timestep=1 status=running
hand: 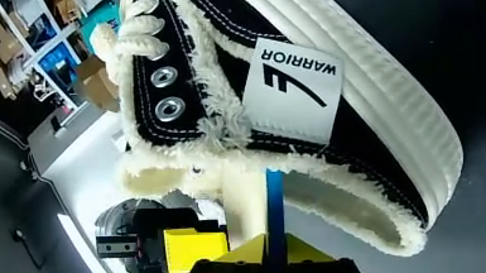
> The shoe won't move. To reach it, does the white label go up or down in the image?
Up.
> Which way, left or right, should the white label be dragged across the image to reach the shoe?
Left.
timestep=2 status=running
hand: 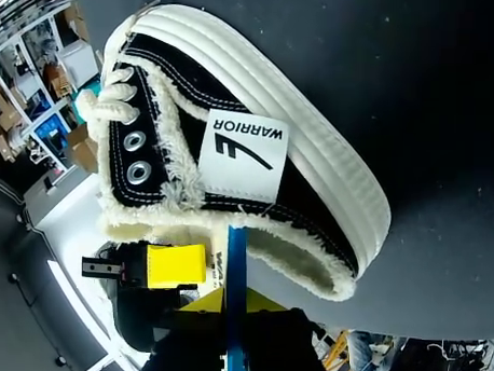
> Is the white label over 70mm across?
No.
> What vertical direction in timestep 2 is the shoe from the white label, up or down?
Up.
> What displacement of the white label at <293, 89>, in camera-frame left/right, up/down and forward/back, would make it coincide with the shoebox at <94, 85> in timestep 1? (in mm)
Left by 1302mm, up by 336mm, forward by 1522mm.
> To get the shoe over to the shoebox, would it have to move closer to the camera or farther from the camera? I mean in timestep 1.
Farther.
